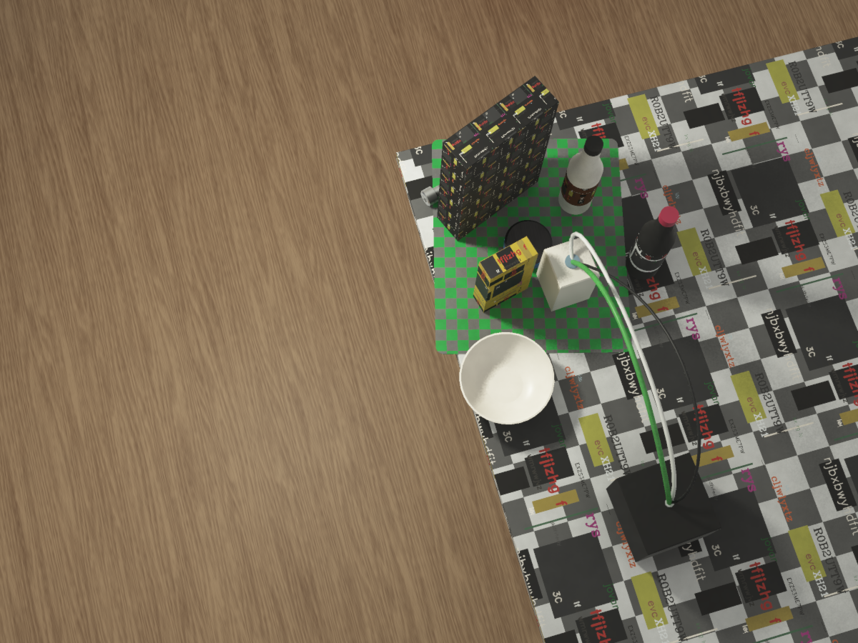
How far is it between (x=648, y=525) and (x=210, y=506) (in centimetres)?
133.8

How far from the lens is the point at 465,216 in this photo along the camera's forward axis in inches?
80.67

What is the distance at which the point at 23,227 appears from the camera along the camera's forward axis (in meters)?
3.097

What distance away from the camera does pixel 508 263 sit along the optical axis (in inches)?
76.59

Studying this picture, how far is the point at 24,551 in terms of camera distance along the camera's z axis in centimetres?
285.0

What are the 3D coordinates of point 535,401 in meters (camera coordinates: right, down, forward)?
(0.182, 0.138, 2.039)

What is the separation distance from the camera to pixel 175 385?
2.980 m

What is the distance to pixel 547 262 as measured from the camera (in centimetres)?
201.7

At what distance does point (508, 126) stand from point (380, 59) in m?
1.477

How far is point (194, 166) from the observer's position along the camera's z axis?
3.159 m

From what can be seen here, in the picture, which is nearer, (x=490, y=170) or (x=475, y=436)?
(x=490, y=170)

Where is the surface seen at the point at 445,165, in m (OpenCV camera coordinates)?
(0.026, -0.253, 1.926)

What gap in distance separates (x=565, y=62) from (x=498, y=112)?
1474 mm

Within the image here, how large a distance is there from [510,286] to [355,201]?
3.860 feet

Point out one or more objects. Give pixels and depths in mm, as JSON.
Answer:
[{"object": "box", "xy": [495, 158], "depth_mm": 1899}]

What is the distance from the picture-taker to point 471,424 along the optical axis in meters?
2.967

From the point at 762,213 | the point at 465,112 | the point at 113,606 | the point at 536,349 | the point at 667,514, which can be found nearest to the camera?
the point at 667,514

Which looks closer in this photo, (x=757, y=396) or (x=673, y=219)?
(x=673, y=219)
